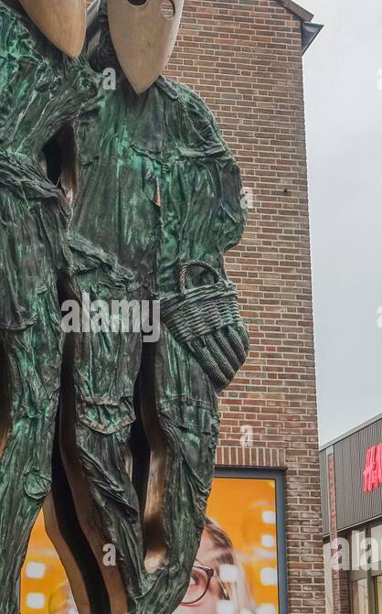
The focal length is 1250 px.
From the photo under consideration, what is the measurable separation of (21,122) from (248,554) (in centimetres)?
763

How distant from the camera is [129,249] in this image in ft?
16.9

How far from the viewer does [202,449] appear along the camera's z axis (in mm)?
5118

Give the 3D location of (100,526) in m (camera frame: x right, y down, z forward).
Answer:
(-0.35, 0.85, 4.81)

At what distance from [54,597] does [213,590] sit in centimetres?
154

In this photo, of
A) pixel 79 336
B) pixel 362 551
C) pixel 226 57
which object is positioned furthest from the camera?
pixel 362 551

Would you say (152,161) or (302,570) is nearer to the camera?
(152,161)

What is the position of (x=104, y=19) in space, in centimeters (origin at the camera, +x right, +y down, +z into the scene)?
(-37, -122, 539)

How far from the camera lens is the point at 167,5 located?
5.45 m

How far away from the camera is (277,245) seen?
12.7 metres

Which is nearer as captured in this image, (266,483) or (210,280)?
(210,280)

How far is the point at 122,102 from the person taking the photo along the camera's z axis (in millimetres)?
5323

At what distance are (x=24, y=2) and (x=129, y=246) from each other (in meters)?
1.07

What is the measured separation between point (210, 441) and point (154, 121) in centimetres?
138

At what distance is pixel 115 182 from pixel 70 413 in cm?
98

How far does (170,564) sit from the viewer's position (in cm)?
491

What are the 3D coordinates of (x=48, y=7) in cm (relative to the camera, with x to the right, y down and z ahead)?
(-57, -120, 507)

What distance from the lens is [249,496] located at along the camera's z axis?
472 inches

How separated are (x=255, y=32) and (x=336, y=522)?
1747 cm

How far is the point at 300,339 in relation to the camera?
41.1 feet

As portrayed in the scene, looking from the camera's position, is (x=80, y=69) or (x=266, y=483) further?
(x=266, y=483)

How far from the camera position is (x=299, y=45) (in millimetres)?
13456

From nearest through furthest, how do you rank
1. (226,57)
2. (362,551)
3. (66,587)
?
1. (66,587)
2. (226,57)
3. (362,551)
